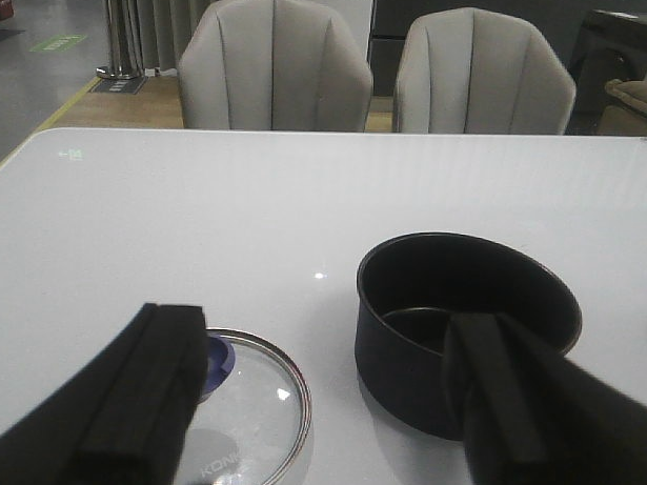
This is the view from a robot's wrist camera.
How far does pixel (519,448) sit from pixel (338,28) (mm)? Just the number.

1342

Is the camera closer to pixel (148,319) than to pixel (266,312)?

yes

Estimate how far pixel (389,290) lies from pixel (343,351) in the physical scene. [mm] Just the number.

72

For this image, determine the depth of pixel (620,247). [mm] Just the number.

647

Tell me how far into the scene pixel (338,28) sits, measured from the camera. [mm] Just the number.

1294

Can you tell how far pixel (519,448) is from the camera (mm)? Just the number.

81

